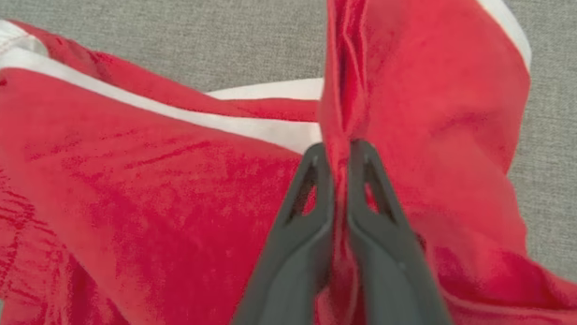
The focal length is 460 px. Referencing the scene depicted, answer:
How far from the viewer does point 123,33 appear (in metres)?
0.223

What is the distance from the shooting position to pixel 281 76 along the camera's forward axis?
20.8cm

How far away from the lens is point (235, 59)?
213 mm

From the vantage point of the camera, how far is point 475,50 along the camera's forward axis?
0.154 m

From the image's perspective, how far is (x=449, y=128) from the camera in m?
0.149

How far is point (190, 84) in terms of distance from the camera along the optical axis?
0.699 feet

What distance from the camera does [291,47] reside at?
211mm

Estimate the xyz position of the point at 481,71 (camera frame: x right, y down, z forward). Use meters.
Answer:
(0.067, -0.031, 0.153)

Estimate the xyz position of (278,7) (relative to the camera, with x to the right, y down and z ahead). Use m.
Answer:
(-0.005, -0.074, 0.215)

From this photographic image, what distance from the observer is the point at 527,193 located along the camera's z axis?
0.188m

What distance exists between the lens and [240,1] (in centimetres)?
21.8

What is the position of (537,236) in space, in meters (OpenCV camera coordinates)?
(0.102, 0.030, 0.185)
